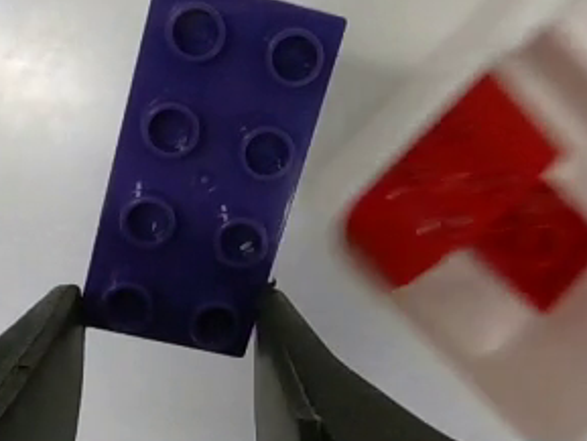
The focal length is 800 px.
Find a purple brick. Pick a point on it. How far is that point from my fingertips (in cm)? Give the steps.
Where the fingertips would meet: at (167, 308), depth ≈ 14.9 cm
Purple brick: at (232, 68), depth ≈ 12.5 cm
Forward = object depth - fingertip depth = 12.5 - 14.9 = -2.4 cm
Right of the fingertips ≈ 1.1 cm
Down from the fingertips ≈ -4.1 cm
Distance = √(forward² + right² + down²) = √((-2.4)² + 1.1² + (-4.1)²) = 4.9 cm
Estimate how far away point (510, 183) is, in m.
0.215
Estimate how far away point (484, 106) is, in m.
0.214
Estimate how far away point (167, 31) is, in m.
0.120
